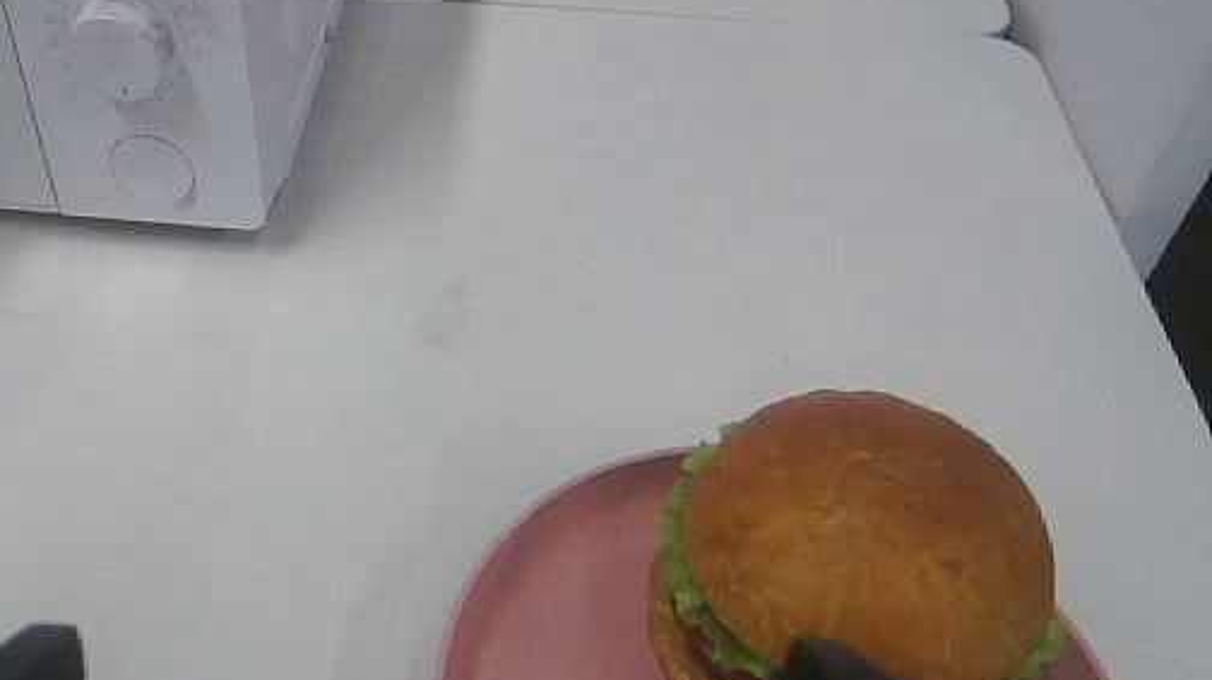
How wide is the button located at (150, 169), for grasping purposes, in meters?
0.036 meters
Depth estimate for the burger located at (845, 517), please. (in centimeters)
32.1 centimeters
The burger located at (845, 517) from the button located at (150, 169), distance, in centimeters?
33.0 centimeters
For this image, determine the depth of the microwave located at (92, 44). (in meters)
0.454 meters
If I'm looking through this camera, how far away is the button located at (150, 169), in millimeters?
516 millimeters
